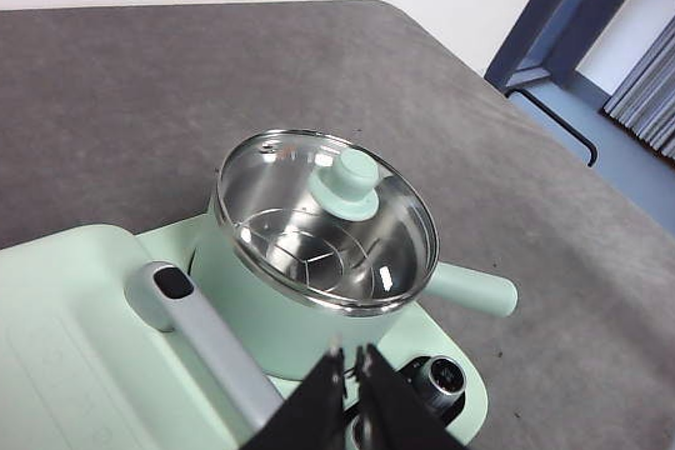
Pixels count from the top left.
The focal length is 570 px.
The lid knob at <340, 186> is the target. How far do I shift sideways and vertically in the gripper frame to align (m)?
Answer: 0.008m left and 0.028m down
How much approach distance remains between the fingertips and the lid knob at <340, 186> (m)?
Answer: ~0.234m
